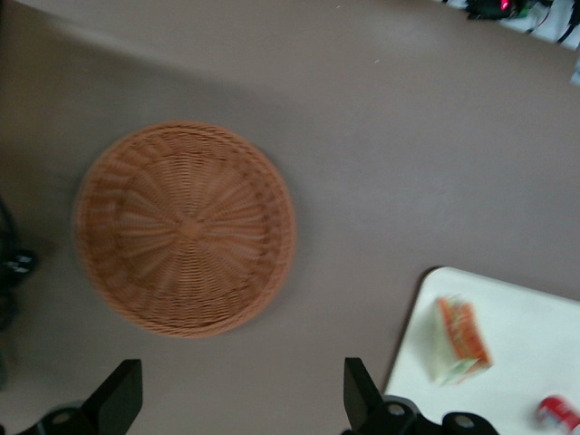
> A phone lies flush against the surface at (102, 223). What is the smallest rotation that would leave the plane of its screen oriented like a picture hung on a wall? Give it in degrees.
Roughly 47 deg
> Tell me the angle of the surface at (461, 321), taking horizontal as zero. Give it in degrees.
Roughly 60 deg
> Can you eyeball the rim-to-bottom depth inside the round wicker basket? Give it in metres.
Roughly 0.041 m
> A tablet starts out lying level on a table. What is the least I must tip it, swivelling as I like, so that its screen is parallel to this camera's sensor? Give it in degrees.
Roughly 7 deg
